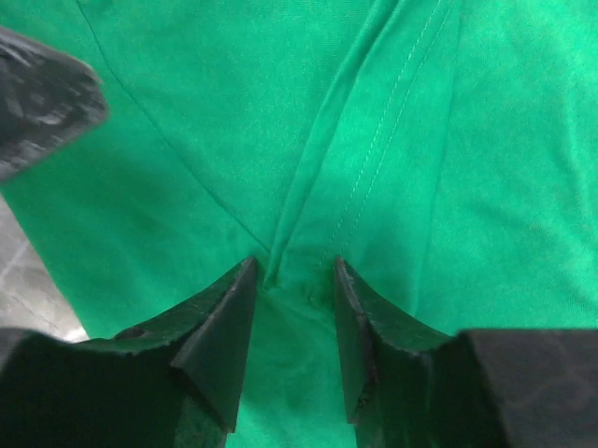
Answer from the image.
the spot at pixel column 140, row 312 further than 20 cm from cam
Nope
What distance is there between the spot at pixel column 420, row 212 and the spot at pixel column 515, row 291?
5 cm
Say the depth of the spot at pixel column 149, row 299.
16 cm
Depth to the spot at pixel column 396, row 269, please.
15 cm
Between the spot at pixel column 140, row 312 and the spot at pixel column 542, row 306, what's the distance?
17 cm
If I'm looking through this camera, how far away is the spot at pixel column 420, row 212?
15 cm
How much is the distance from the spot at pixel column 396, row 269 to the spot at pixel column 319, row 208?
4 cm
